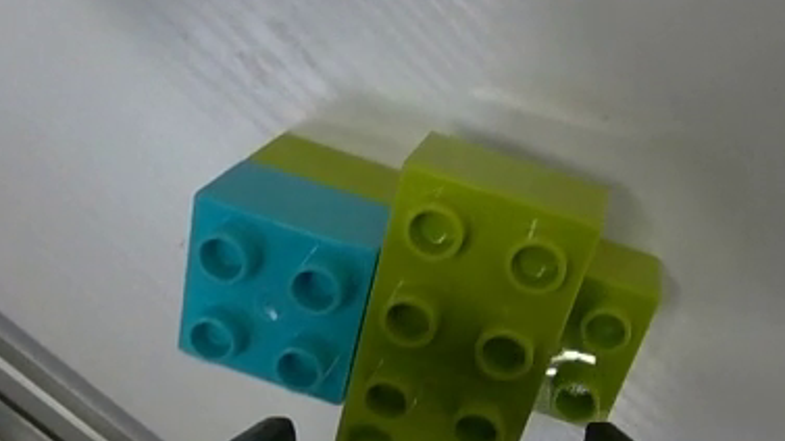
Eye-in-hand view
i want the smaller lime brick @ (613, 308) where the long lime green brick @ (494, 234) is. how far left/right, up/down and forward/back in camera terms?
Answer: Left by 0.8 in / up by 0.4 in / back by 0.7 in.
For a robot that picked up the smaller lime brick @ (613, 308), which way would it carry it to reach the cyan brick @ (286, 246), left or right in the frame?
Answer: Left.
